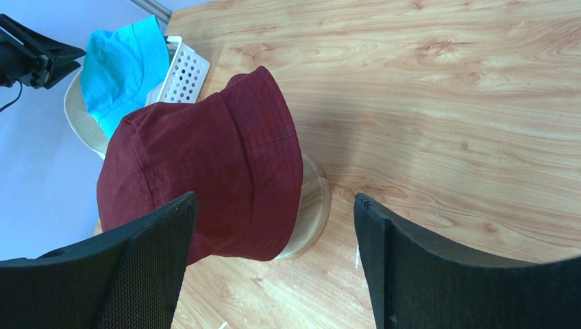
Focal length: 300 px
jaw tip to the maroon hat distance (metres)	0.106
